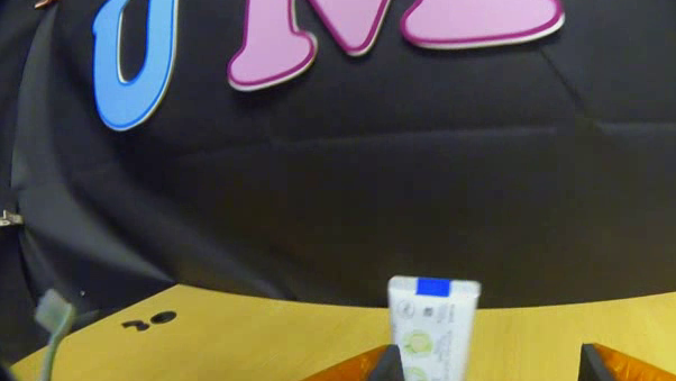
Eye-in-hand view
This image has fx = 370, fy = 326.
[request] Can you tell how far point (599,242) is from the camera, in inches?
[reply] around 12.2 inches
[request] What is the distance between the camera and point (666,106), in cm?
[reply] around 22.7 centimeters
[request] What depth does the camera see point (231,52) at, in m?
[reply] around 0.407 meters
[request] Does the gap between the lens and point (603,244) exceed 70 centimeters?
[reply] no
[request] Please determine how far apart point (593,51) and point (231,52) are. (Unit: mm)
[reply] around 399 millimeters
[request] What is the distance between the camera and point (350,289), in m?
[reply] around 0.498 meters
